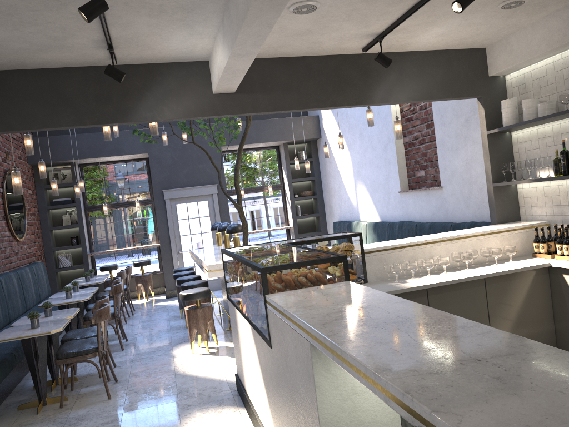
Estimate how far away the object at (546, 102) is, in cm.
458.1
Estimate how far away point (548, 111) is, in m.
4.55
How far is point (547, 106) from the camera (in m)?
4.55
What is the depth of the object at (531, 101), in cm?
476.3
